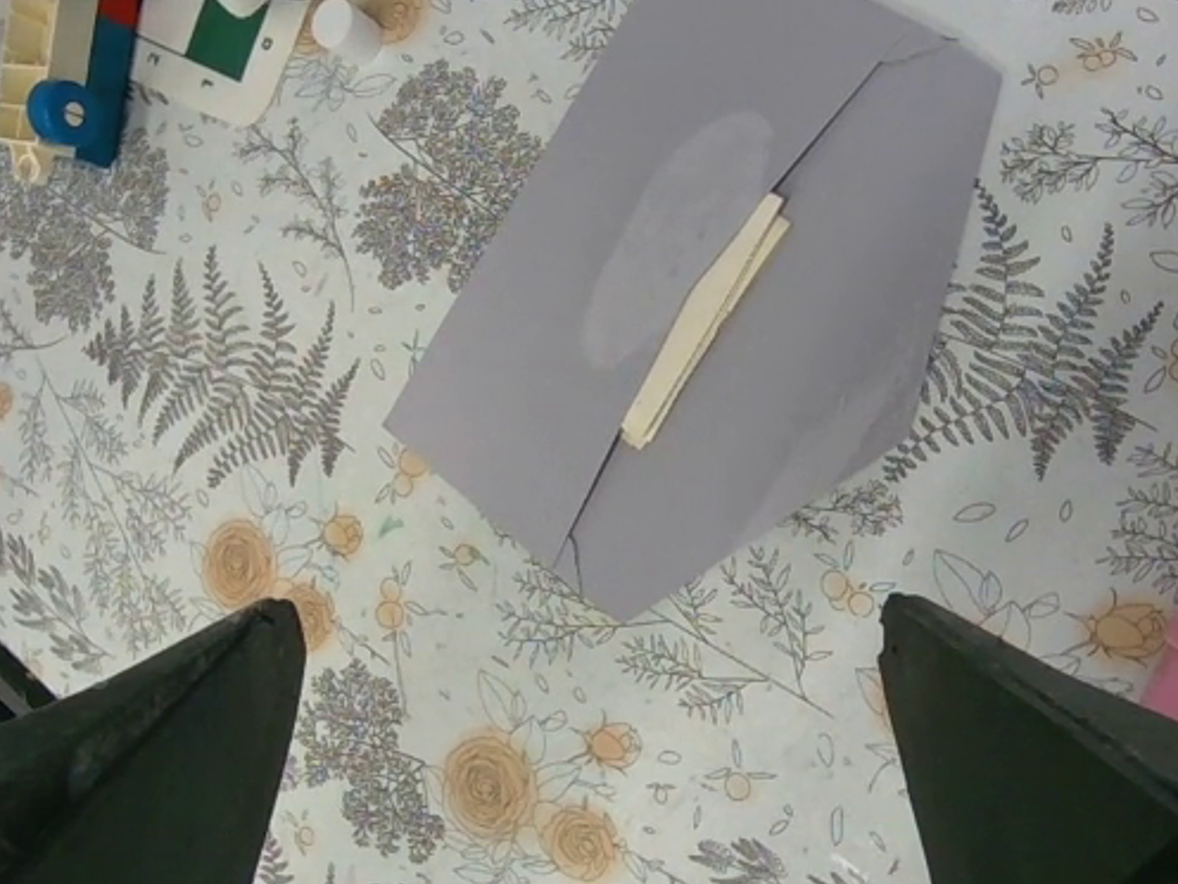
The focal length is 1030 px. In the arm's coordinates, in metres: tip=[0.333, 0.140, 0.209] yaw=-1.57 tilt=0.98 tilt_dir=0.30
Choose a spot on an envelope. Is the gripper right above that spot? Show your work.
Envelope: pixel (770, 89)
Spot straight below the gripper: (850, 568)
Offset right in the picture ~ -0.023 m
Offset up in the picture ~ 0.162 m
Picture right, in the arm's axes = (cos(yaw), sin(yaw)) = (cos(-1.57), sin(-1.57)) = (0.001, -1.000)
Picture up, in the arm's axes = (-sin(yaw), cos(yaw)) = (1.000, 0.001)
Move = offset right * picture right + offset up * picture up = -0.023 * (0.001, -1.000) + 0.162 * (1.000, 0.001) = (0.162, 0.023) m
Goal = tip + move = (0.333, 0.140) + (0.162, 0.023) = (0.495, 0.163) m
Distance to move = sqrt(0.162**2 + 0.023**2) = 0.164 m
Lined up (within 0.02 m)? 0.164 >= 0.02, so no
